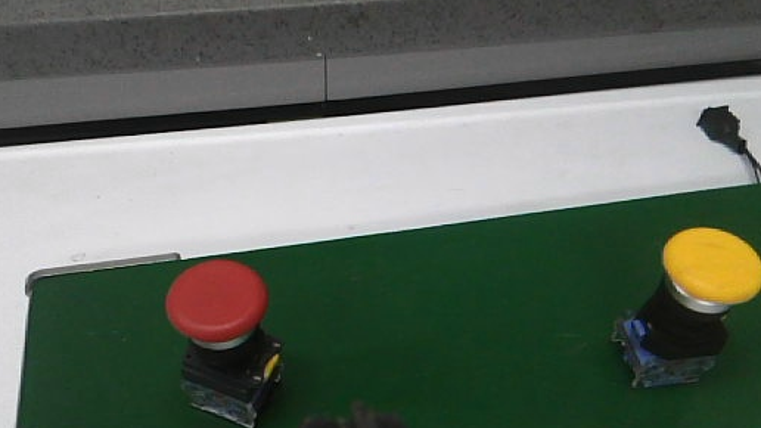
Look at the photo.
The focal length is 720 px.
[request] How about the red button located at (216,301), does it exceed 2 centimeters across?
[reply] Yes
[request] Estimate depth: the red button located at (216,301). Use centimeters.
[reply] 27.8
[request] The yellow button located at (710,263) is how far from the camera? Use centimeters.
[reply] 28.5
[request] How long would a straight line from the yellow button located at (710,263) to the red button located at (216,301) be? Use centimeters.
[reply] 19.3
